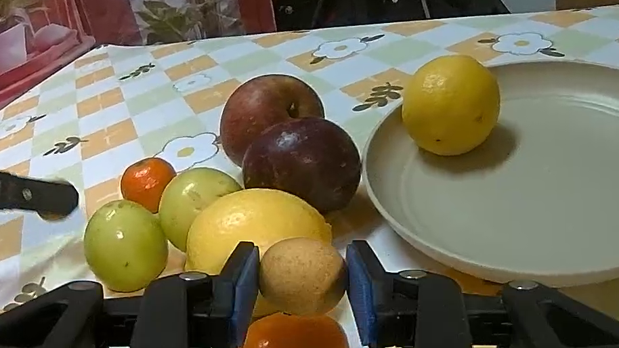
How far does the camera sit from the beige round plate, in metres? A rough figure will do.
0.22 m
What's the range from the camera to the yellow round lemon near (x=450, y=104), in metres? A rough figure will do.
0.26 m
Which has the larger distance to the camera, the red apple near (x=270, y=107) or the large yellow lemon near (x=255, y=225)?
the red apple
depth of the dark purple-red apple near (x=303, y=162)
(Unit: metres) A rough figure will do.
0.24 m
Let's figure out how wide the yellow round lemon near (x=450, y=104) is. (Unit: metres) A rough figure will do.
0.06 m
